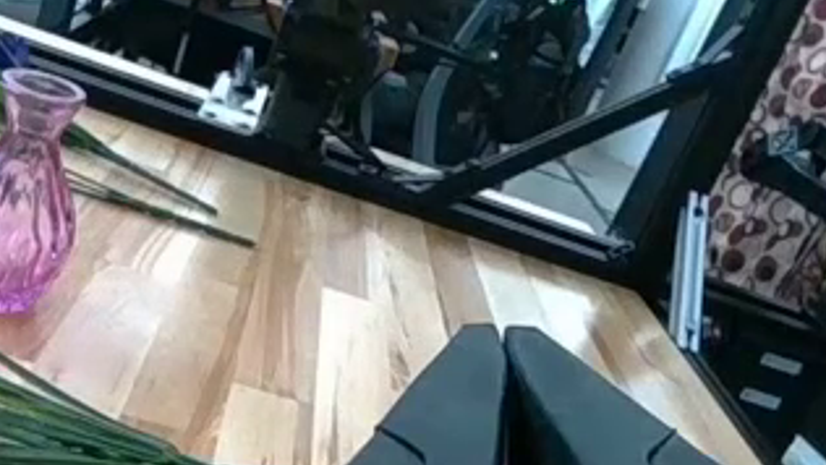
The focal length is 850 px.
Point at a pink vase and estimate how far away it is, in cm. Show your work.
Location: (11, 218)
Endpoints: (3, 313), (16, 73)
Apparent size = sqrt((16 - 3)^2 + (313 - 73)^2) = 240 px
True size: about 11.6 cm
Distance from the camera = focal length * true size / apparent size = 850 * 11.6 / 240 = 41.1 cm
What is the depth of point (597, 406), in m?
0.08
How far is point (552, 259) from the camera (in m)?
0.84
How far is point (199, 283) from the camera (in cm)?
51.8
